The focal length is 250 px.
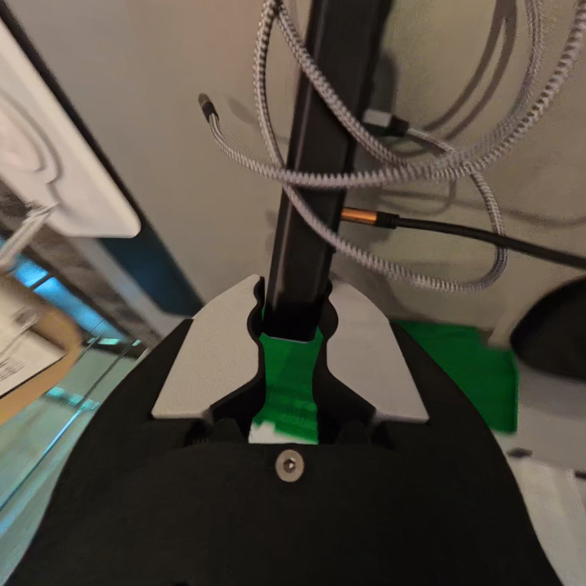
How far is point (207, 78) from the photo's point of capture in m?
0.157

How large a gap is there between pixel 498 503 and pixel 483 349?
0.696 feet

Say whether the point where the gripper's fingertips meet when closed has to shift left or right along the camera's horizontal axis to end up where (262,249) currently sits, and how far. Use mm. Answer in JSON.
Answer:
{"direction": "left", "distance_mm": 30}

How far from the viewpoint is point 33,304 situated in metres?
0.190

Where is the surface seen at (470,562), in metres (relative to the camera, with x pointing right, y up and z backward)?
(0.028, -0.042, -0.038)

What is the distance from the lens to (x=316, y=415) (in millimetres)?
394

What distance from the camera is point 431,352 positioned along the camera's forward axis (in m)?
0.224

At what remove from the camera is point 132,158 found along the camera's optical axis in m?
0.218

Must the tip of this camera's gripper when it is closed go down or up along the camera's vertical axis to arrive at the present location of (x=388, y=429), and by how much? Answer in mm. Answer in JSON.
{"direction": "down", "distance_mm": 42}

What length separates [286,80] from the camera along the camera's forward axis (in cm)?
14.6

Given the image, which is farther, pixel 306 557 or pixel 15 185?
pixel 15 185

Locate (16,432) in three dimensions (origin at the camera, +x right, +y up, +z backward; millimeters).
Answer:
(-3655, -1840, -3255)

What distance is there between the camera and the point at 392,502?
4.5 cm

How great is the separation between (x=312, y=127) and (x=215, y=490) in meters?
0.098

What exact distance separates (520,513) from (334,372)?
45mm

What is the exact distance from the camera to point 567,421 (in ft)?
0.997

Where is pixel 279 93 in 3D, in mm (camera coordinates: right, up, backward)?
(-9, 123, -152)

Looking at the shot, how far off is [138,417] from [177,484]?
0.023 m

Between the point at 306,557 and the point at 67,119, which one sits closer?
the point at 306,557

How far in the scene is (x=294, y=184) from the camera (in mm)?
84

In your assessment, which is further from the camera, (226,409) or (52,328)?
(52,328)

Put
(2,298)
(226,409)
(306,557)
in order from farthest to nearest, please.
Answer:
(2,298), (226,409), (306,557)

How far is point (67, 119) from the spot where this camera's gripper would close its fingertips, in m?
0.240

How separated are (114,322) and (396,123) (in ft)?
11.411

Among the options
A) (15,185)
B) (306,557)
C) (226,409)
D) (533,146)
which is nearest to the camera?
(306,557)

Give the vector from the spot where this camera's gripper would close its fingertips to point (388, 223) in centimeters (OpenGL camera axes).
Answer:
(4.4, 2.3, 3.3)

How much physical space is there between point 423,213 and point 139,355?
4114 millimetres
